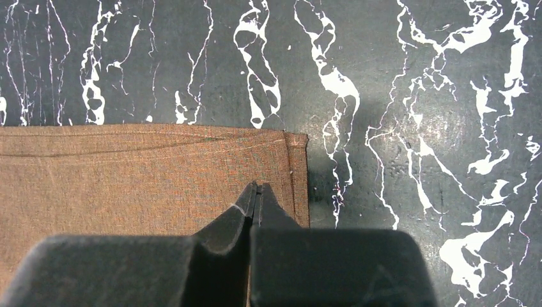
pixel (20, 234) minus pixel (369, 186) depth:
0.107 meters.
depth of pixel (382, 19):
0.177 meters.
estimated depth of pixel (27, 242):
0.293 meters.
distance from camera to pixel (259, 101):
0.206 meters.
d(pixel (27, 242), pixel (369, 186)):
0.351 meters.
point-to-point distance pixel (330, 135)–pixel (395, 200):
0.062 meters.
